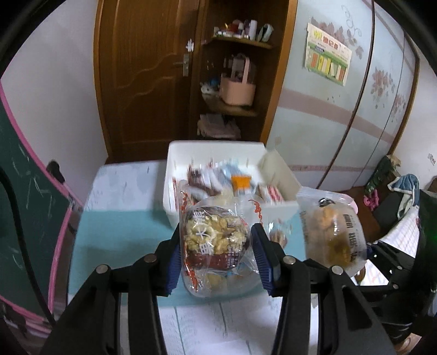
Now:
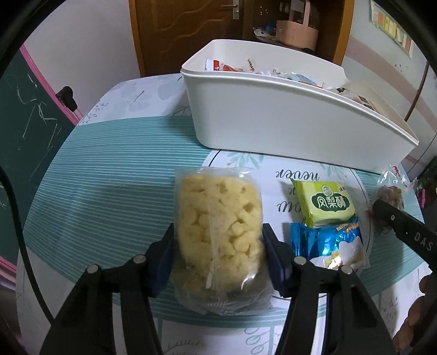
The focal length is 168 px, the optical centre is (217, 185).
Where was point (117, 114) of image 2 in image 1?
[115, 205]
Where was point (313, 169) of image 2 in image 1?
hidden
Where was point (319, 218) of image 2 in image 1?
hidden
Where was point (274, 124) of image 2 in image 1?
hidden
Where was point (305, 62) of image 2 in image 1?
[233, 150]
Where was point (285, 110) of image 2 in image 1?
hidden
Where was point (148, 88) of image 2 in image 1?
[128, 179]
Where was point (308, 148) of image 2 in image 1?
hidden
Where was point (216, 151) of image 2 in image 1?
hidden
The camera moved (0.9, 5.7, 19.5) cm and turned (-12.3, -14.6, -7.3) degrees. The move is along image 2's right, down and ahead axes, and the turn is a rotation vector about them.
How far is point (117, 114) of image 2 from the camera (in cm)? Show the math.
Match in image 1: (115, 205)
Lens distortion: too large to triangulate
Depth ~ 22.3 cm
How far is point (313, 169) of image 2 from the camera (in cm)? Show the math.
Match in image 1: hidden, so can't triangulate
Depth ~ 16.0 cm
